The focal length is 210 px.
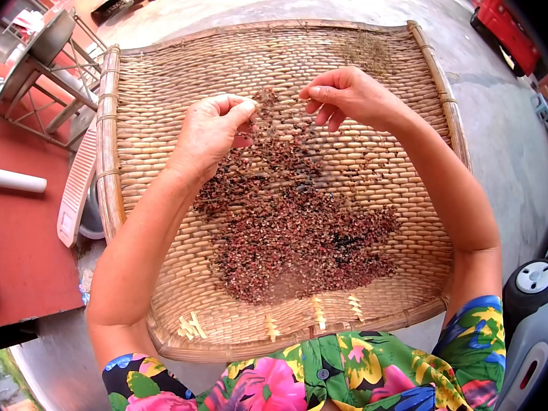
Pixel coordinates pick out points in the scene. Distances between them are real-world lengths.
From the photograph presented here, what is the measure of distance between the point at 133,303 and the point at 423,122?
364 mm

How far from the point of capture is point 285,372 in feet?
0.635

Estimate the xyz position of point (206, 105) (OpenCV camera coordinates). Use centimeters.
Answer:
(-6.7, -10.3, 19.1)

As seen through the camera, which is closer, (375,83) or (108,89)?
(375,83)

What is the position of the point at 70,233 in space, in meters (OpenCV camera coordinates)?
(-0.929, 0.119, 0.622)

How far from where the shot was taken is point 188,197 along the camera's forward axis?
196 mm

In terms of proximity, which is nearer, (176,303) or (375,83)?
(375,83)

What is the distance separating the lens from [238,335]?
305mm

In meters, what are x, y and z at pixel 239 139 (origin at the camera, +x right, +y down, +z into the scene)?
(-0.042, -0.081, 0.250)

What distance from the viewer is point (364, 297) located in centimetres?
33.1

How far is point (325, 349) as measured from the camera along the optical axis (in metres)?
0.217

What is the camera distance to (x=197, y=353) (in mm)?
234

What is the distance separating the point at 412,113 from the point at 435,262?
26.4 centimetres

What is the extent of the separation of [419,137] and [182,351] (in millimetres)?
397

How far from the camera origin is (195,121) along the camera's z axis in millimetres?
179

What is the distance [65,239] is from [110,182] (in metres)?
0.881

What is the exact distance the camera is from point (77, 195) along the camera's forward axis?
25.18 inches

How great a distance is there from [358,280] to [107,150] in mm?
466

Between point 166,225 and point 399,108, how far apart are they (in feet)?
0.847

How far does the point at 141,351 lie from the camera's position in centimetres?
15.3
